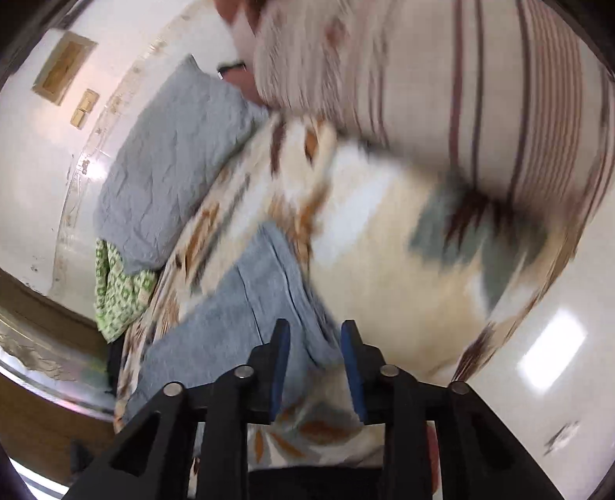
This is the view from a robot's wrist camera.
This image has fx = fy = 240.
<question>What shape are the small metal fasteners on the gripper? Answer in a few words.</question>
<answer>Round</answer>
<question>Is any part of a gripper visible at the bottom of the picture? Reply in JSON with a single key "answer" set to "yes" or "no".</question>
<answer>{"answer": "yes"}</answer>
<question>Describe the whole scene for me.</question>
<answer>A wide-angle, tilted view shows what looks like a bed covered with a cream sheet printed in brown and grey-green. Several soft items rest on it, and a pale, shiny floor runs along the right side. The black jaws of a gripper reach in from the bottom.</answer>
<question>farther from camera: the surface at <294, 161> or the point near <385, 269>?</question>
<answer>The surface at <294, 161></answer>
